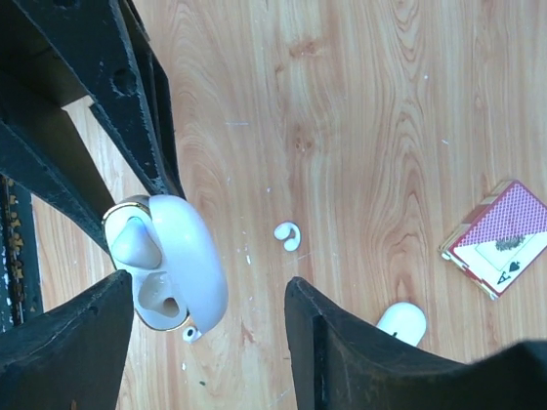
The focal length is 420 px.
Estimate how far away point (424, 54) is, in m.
0.40
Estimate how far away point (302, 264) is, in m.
0.41
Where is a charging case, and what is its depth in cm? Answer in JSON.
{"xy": [160, 244], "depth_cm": 15.2}
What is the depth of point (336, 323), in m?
0.09
